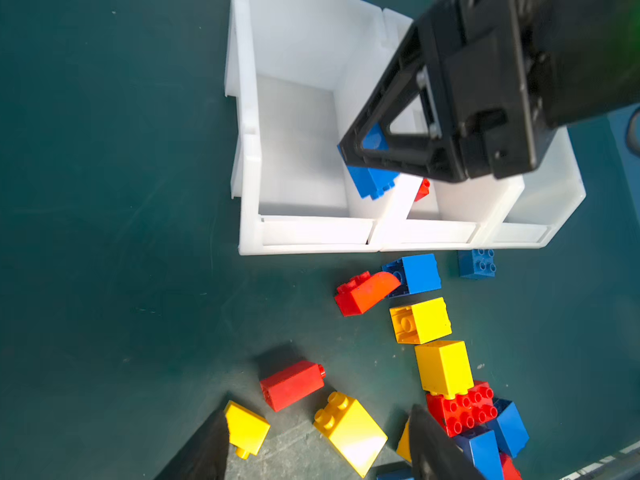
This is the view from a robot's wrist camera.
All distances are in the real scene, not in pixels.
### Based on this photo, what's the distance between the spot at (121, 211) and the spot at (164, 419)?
13.5 cm

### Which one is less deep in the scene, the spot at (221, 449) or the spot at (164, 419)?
the spot at (221, 449)

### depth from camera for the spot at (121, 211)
18.9 cm

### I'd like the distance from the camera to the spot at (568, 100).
9.4 cm

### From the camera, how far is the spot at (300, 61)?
24.9 cm

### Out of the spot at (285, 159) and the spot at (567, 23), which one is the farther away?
the spot at (285, 159)

